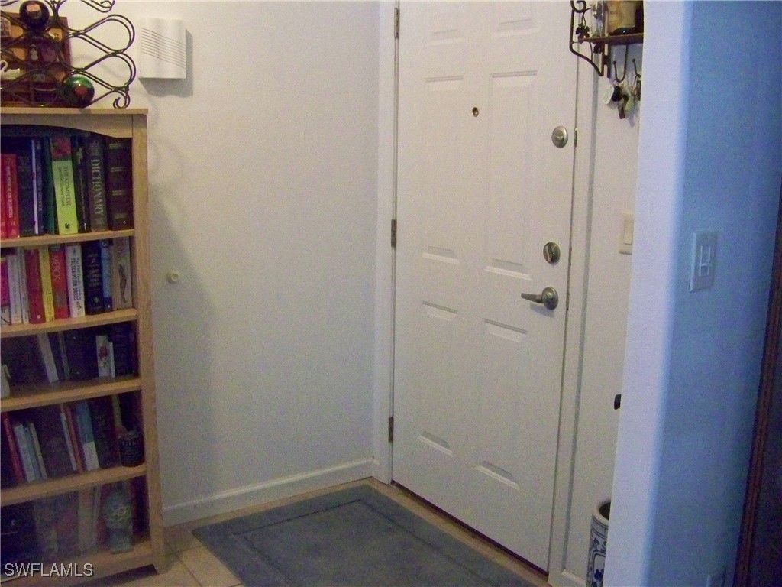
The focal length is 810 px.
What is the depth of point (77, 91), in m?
2.319
